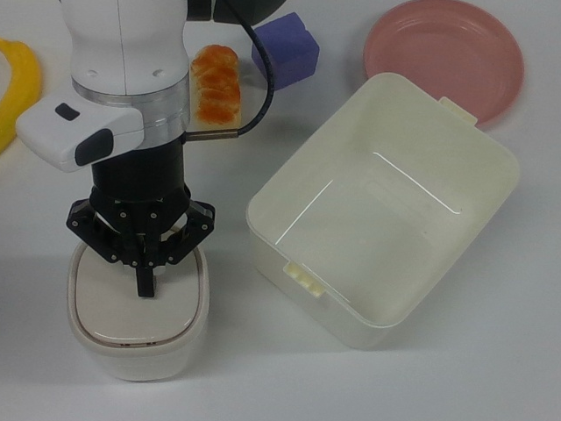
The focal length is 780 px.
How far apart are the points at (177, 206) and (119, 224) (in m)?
0.051
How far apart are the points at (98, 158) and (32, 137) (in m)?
0.048
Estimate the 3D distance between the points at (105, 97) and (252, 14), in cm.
14.6
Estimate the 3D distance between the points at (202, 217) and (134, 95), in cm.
15.0
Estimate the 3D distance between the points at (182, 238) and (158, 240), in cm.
2.3
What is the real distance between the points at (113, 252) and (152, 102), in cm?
17.6
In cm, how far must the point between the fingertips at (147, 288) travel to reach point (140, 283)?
2.1
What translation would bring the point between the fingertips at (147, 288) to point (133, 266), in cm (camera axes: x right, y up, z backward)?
-0.8, 2.4, 3.3
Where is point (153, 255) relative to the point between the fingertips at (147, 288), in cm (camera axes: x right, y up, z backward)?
1.0, 3.4, 4.2
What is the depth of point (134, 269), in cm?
70.3
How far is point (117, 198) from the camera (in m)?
0.619
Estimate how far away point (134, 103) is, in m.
0.557
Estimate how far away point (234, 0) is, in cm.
60.3
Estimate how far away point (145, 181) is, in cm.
60.8
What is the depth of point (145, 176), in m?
0.605
